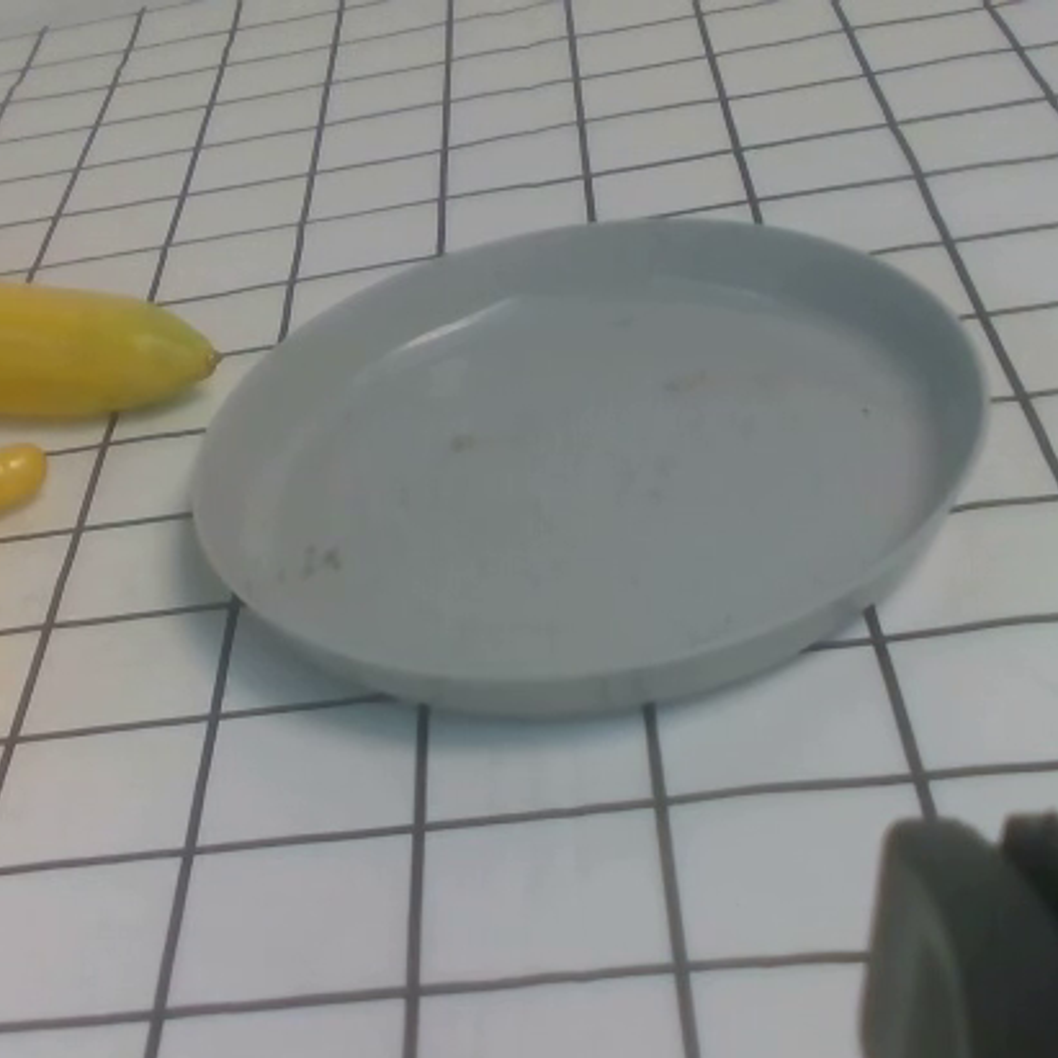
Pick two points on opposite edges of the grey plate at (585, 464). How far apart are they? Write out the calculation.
Real span ≈ 18.3 cm
Opposite edges: (199, 537), (983, 400)
Apparent span = √((983 - 199)² + (537 - 400)²) = 796 px
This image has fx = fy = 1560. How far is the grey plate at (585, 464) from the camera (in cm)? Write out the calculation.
Depth = focal length · real span / apparent span = 1560 · 18.3 / 796 = 35.9 cm
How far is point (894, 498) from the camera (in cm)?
35.5
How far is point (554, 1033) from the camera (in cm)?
27.3
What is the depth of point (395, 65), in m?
0.619
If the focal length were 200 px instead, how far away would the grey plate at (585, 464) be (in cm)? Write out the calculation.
Depth = focal length · real span / apparent span = 200 · 18.3 / 796 = 4.6 cm
